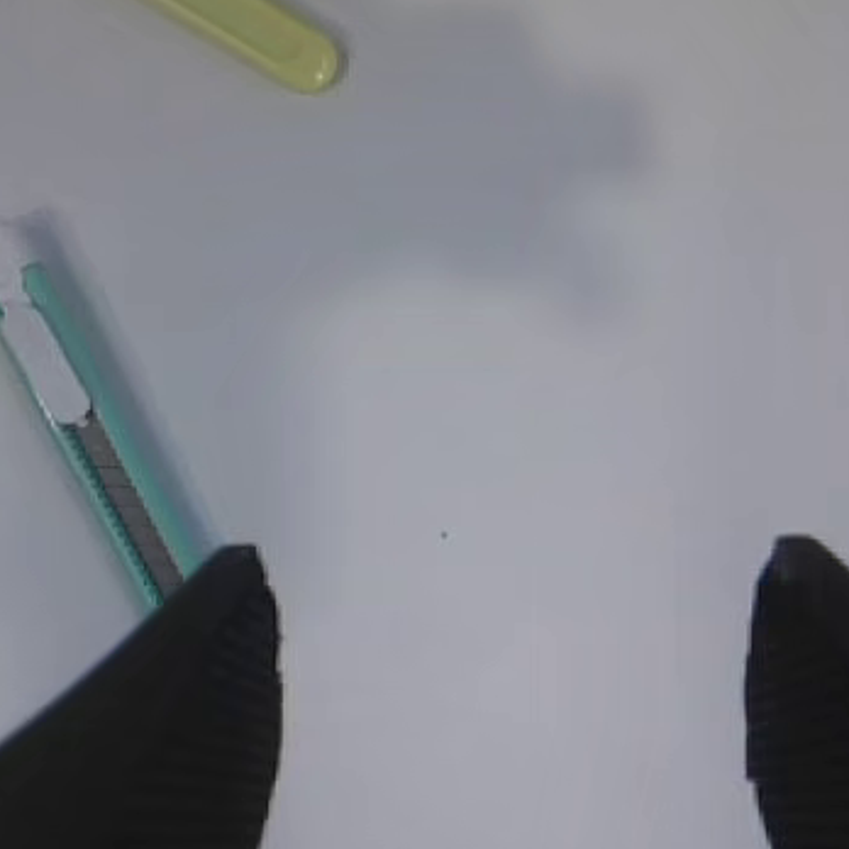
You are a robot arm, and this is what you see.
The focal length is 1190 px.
**Measured only along the gripper's pointing direction, how far away from the fingertips is the teal utility knife at (13, 286), in metres? Round it.**
0.15

**how far is the teal utility knife at (13, 286) off the gripper centerline, left or right, in metres? Round it.**
0.11 left

